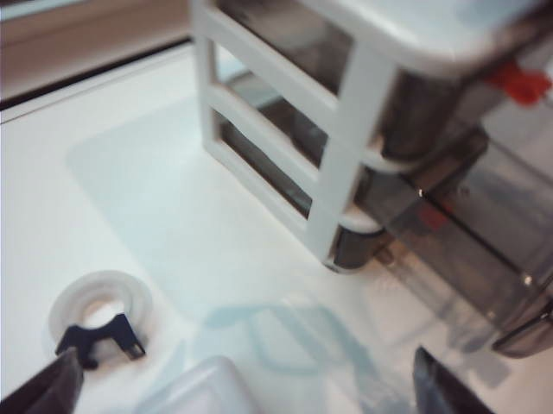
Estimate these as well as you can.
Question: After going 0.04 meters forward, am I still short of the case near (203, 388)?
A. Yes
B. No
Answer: A.

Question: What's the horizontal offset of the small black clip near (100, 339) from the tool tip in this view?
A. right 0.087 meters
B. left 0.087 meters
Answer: B.

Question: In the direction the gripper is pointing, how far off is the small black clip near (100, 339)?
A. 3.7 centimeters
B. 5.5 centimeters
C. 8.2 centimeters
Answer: C.

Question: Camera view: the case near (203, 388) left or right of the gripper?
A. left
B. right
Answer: A.

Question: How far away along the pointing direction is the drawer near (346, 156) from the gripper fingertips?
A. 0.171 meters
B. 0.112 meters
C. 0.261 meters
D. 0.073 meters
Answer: B.

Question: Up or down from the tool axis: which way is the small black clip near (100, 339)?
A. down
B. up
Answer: A.

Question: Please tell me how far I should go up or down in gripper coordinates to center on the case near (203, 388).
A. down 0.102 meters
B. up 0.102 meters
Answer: A.

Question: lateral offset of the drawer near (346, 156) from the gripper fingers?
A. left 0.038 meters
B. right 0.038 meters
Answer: B.

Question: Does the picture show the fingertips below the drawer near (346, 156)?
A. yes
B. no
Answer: A.

